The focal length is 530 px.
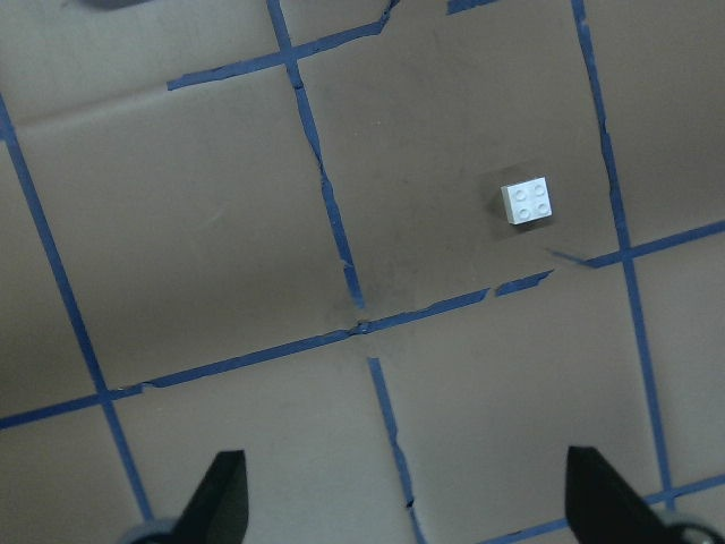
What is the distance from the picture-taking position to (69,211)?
443 mm

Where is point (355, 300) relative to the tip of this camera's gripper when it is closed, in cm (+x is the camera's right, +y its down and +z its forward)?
(-2.0, -3.2, 30.3)

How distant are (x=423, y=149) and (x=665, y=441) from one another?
1.164ft

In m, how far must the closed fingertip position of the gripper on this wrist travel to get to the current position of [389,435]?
0.336

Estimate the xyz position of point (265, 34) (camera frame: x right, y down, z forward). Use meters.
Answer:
(-0.081, -0.193, 0.427)

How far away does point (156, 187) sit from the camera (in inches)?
17.43

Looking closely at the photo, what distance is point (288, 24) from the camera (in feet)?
1.400

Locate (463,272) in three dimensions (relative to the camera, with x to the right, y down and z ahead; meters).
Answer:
(0.087, 0.000, 0.462)

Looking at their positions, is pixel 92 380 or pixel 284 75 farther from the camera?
pixel 92 380

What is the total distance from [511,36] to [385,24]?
0.342 ft

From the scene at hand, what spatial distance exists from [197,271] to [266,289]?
6.1 cm

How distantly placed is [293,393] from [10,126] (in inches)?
12.85

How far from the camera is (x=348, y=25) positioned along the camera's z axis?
428 millimetres

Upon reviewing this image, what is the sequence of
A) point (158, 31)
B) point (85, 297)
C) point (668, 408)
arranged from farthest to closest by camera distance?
point (668, 408) > point (85, 297) > point (158, 31)

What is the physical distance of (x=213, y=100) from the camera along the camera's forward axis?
1.423ft

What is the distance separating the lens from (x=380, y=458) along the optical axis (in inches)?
19.13

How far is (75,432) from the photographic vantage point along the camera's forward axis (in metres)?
0.473

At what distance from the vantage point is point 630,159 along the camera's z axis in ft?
1.481

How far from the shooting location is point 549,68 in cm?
43.8

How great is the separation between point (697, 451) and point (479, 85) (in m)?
0.396

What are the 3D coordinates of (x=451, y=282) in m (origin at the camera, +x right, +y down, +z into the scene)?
(0.076, 0.009, 0.463)

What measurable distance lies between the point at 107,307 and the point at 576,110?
435 mm

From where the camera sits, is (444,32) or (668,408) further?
(668,408)

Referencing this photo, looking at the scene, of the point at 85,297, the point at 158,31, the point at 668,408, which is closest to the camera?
the point at 158,31

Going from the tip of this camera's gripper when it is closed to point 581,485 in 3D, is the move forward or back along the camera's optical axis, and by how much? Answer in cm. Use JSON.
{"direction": "back", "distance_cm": 2.5}

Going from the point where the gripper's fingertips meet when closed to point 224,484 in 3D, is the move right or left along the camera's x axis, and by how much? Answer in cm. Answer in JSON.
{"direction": "left", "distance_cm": 4.5}

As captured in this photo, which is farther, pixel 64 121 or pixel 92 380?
pixel 92 380
